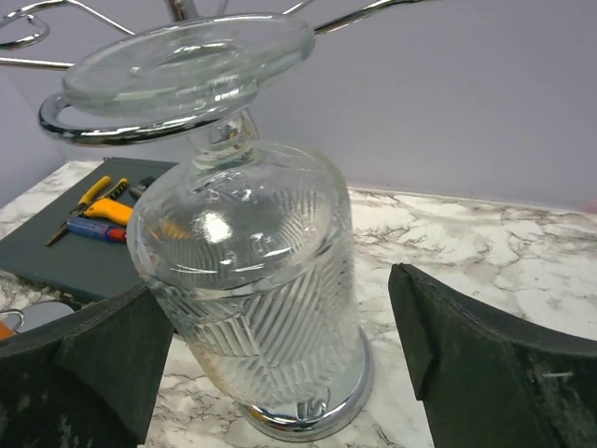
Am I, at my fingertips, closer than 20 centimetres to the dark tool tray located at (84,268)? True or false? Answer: False.
